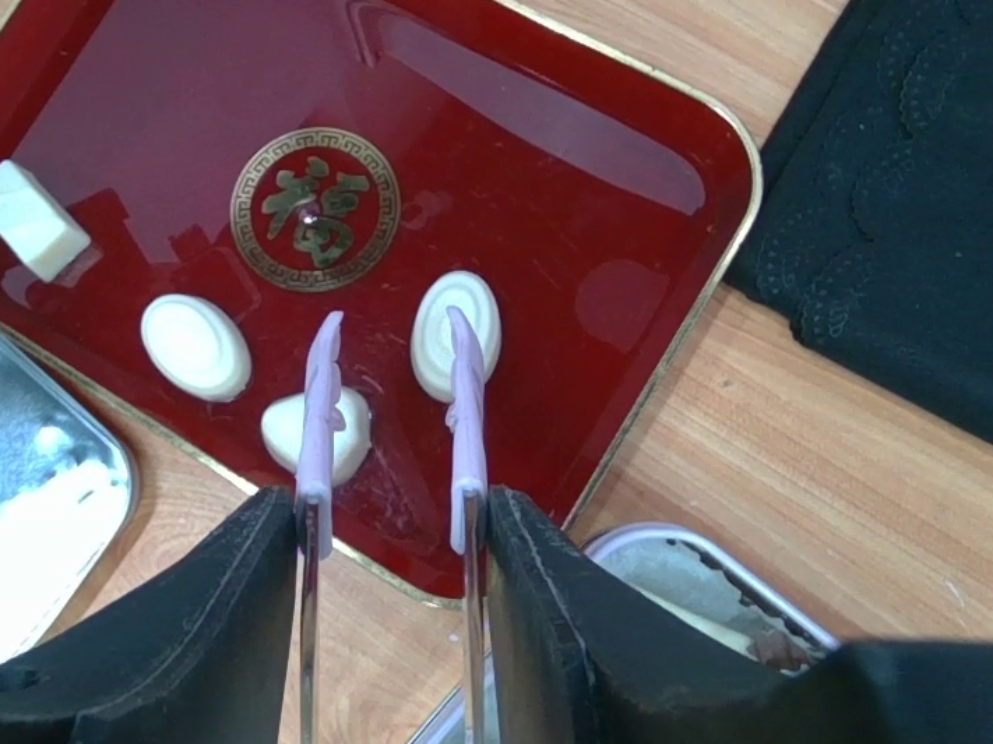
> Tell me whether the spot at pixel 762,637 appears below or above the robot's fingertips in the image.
below
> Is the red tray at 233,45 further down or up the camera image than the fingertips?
up
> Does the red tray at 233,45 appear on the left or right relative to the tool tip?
left
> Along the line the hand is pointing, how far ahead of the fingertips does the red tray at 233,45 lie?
around 20.5 centimetres
